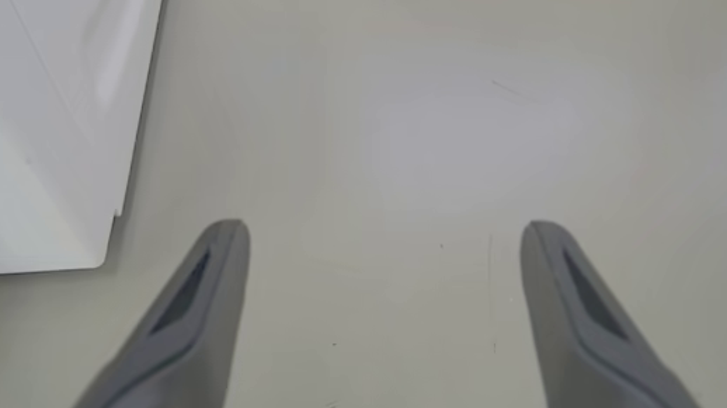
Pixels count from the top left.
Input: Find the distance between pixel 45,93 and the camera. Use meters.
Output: Approx. 0.33 m.
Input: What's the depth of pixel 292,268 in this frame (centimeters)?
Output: Approx. 43 cm.
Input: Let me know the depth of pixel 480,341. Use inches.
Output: Approx. 16 in.
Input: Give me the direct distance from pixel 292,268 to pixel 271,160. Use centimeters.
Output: Approx. 9 cm.
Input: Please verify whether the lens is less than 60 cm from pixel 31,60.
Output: Yes.
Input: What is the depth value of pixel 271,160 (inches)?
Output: Approx. 19 in.
